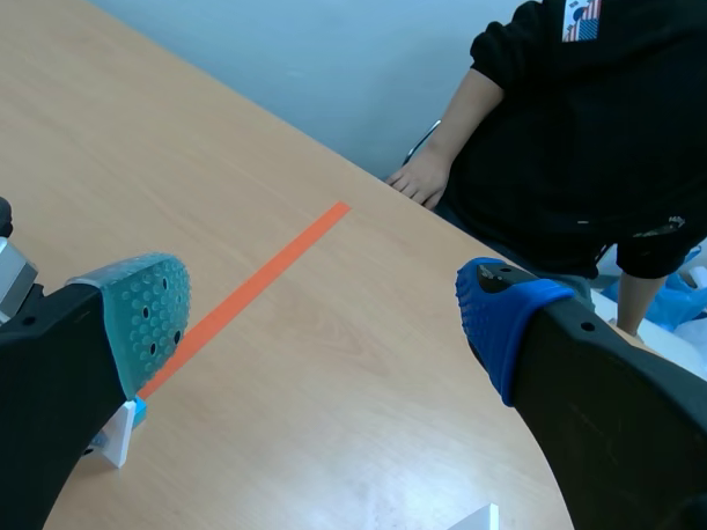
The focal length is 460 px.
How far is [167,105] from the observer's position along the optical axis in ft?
2.037

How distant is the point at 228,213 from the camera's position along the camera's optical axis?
521 millimetres

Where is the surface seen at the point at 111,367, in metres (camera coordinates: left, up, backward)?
(0.054, -0.023, -0.101)

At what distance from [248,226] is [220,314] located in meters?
0.126

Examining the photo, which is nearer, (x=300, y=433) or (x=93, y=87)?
(x=300, y=433)

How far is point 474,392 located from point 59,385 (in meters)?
0.434

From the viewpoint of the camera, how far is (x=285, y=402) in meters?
0.392

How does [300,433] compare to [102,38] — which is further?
[102,38]

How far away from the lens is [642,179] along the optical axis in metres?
0.702

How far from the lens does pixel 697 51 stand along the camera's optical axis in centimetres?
61.1

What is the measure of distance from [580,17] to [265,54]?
2.144 feet

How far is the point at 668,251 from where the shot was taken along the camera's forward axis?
0.796 meters

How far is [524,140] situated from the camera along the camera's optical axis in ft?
2.483

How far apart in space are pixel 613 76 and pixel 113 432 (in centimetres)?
76.8

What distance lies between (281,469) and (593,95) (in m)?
0.685

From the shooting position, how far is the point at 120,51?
2.214ft

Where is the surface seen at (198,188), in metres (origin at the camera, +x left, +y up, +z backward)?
(0.181, 0.090, -0.533)

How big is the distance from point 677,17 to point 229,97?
2.127 feet

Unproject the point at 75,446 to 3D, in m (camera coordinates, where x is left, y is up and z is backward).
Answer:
(0.055, -0.036, -0.091)

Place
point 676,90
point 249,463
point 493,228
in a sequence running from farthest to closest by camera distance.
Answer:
point 493,228, point 676,90, point 249,463

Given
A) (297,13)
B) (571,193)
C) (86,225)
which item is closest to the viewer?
(86,225)

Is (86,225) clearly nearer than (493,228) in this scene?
Yes

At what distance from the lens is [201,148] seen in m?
0.583
